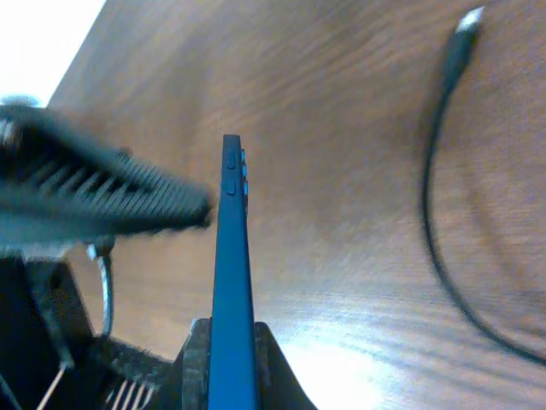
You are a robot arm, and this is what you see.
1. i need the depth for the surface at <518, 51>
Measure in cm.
16.0 centimetres
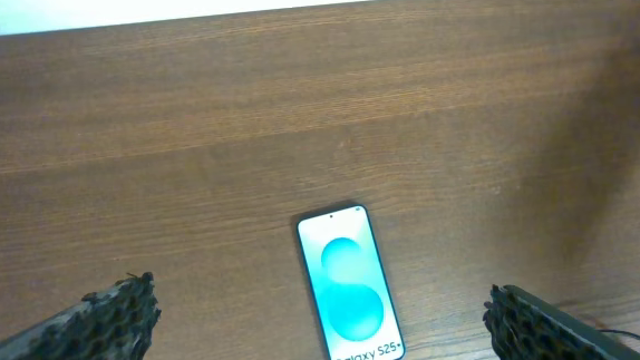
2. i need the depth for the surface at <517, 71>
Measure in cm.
43.3 centimetres
